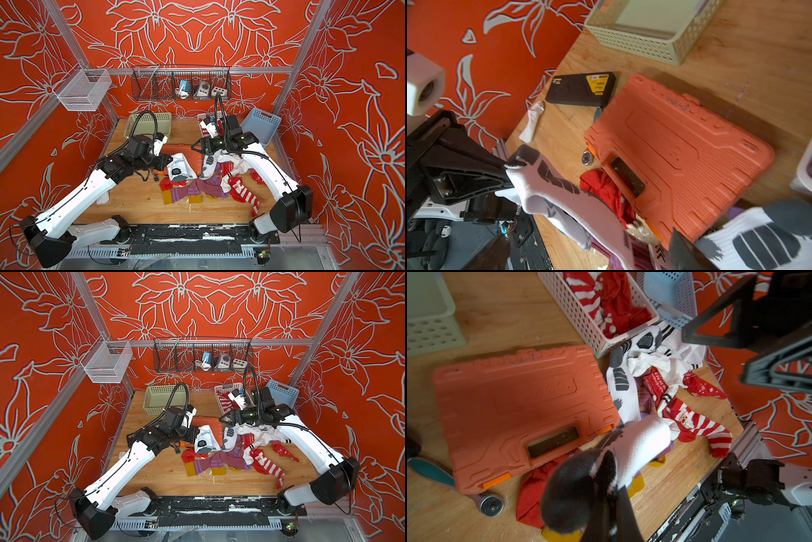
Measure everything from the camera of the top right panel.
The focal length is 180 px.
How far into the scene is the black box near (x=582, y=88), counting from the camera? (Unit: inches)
Close to 20.6 inches.

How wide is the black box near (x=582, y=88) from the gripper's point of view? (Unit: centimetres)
Somewhere near 9.7 centimetres.

